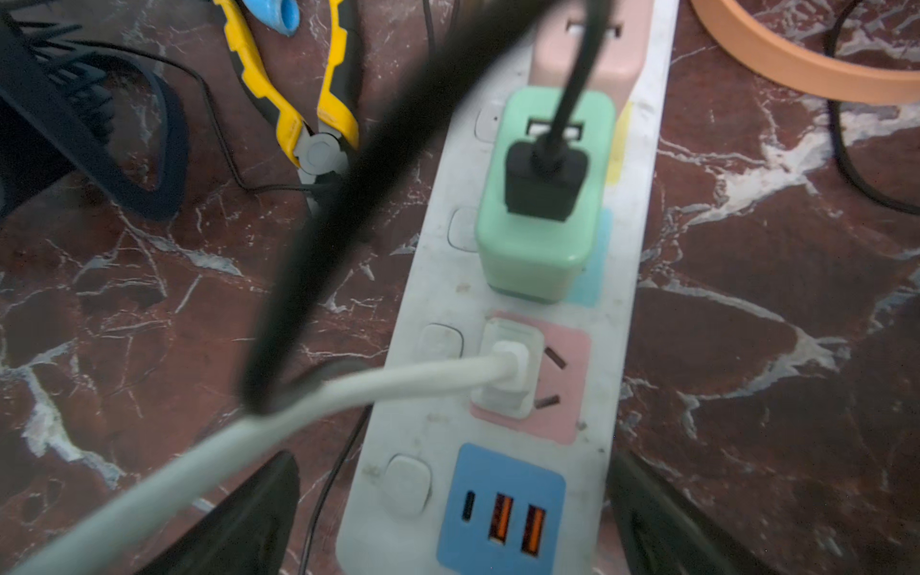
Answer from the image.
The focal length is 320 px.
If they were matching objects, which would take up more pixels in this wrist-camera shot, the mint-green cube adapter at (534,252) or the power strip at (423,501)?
the mint-green cube adapter
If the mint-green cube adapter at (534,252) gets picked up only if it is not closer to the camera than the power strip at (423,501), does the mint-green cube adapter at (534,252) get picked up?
no
